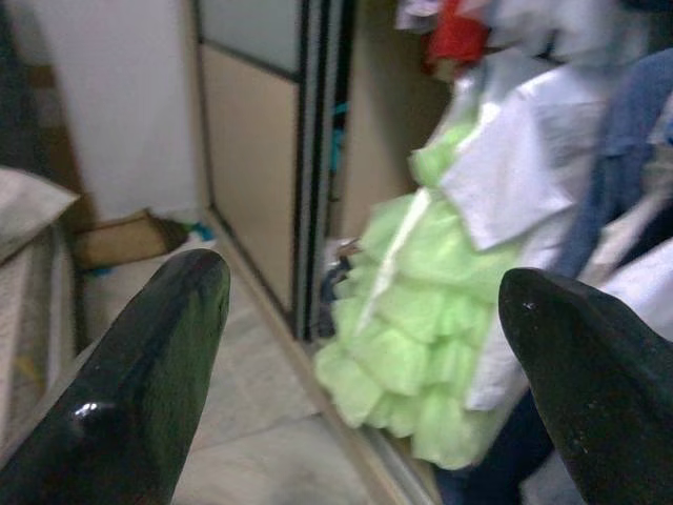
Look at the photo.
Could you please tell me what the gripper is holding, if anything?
The gripper isn't holding anything; its fingers are open and empty.
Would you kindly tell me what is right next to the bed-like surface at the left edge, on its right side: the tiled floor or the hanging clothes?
The tiled floor
distance from camera to the light green dress at <421, 338>?
24.9 inches
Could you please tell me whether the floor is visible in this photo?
Yes, it is.
Say which is nearer to the lens: the spot at pixel <385, 471> or the spot at pixel <495, 21>.
The spot at pixel <495, 21>
